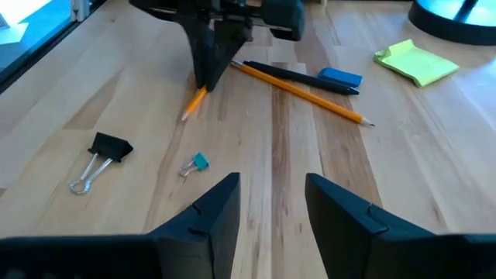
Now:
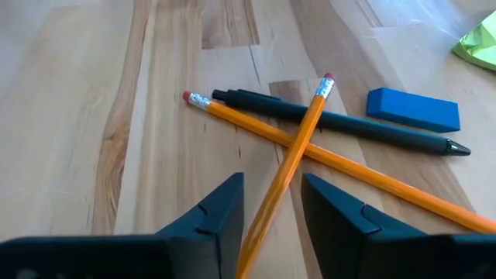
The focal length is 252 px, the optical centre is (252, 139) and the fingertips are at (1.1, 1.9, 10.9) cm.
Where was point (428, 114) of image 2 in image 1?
[346, 78]
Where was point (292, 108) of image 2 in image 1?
[281, 70]
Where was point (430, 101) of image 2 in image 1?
[349, 74]
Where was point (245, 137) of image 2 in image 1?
[256, 80]
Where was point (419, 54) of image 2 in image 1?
[356, 59]
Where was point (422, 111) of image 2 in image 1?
[343, 77]
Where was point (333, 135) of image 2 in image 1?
[298, 83]
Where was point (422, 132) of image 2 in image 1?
[339, 84]
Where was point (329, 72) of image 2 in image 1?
[305, 61]
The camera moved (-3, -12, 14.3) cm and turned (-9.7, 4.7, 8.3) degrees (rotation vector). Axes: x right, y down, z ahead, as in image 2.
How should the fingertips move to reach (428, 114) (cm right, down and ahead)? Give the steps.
In image 1: (346, 78)
Lens distortion: small
With the camera's turn undone = (346, 78) rotated by (9.7, -4.7, -8.3) degrees = (315, 21)
Disparity in x = 315 - 428 = -113 px
Pixels from centre = 315 - 252 = 63 px
Depth = (focal length × move right - pixels from centre × move ahead) / disparity = (252 × (-3) - 63 × 14.3) / (-113) = (-756 - 900.9) / (-113) = -1656.9 / (-113) = 14.7 cm
Right of the camera = (x - centre x) × depth / focal length = (428 - 252) × 14.7 / 252 = 10.3 cm
Down from the camera = (y - centre y) × depth / focal length = (114 - 139) × 14.7 / 252 = -1.5 cm
Offset = (right, down, depth) - fingertips = (10.3, -1.5, 14.7) - (1.1, 1.9, 10.9) = (9.2, -3.4, 3.8) cm
Would the fingertips close on that exact spot? no
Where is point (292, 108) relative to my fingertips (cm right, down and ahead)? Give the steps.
In image 1: (281, 70)
Lens distortion: small
With the camera's turn undone = (281, 70) rotated by (9.7, -4.7, -8.3) degrees = (247, 20)
Disparity in y = 20 - 108 = -88 px
Pixels from centre = 20 - 139 = -119 px
Depth = (focal length × move down - pixels from centre × move ahead) / disparity = (252 × (-12) - (-119) × 14.3) / (-88) = (-3024 - (-1701.7)) / (-88) = -1322.3 / (-88) = 15.0 cm
Right of the camera = (x - centre x) × depth / focal length = (292 - 252) × 15.0 / 252 = 2.4 cm
Down from the camera = (y - centre y) × depth / focal length = (108 - 139) × 15.0 / 252 = -1.8 cm
Offset = (right, down, depth) - fingertips = (2.4, -1.8, 15.0) - (1.1, 1.9, 10.9) = (1.3, -3.7, 4.1) cm
Would the fingertips close on that exact spot? no
